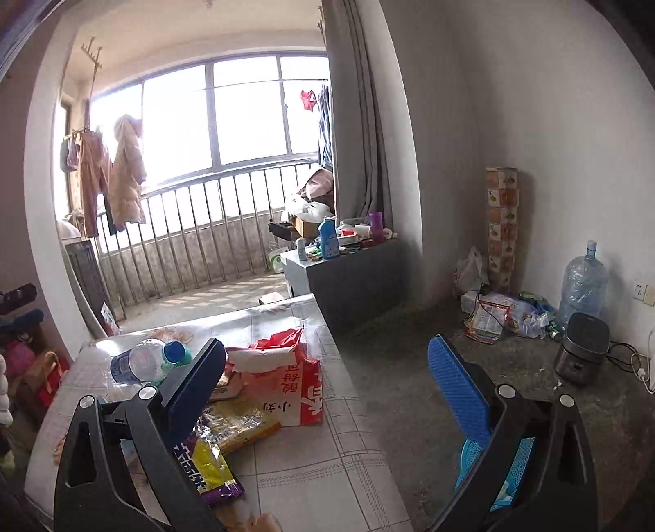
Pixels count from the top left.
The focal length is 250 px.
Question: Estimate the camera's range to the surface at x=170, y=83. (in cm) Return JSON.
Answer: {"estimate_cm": 171.3}

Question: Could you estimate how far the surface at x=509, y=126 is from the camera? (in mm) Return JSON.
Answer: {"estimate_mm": 1018}

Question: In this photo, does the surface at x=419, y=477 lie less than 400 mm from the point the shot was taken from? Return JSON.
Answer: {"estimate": false}

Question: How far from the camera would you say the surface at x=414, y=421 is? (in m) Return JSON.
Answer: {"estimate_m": 0.704}

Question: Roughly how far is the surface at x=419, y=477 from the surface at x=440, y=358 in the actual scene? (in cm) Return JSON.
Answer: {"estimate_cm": 72.1}

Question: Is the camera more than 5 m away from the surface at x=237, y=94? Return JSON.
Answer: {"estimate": false}

